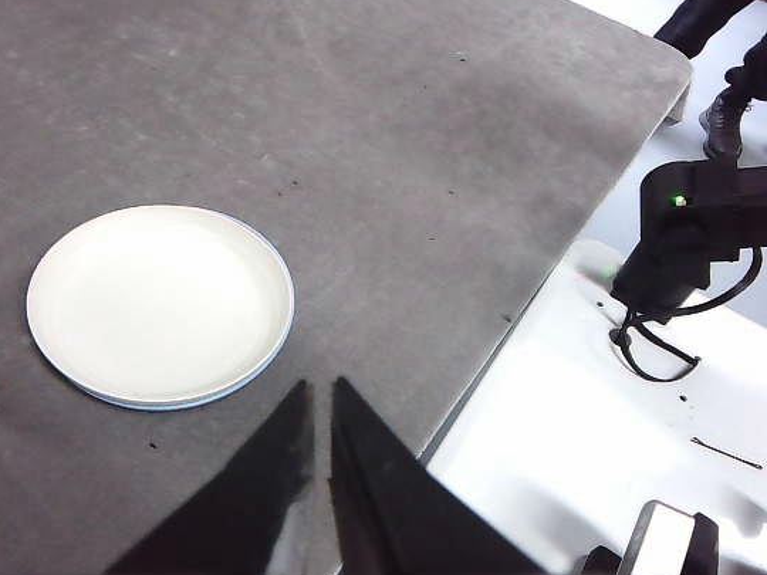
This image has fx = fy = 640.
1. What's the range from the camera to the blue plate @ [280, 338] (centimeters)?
52.6 centimeters
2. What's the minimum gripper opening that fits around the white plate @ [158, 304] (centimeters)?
21.4 centimeters
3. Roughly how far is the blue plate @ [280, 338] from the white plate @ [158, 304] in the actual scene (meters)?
0.108 meters
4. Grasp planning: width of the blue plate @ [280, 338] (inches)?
8.4 inches
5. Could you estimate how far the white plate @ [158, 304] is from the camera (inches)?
21.4 inches
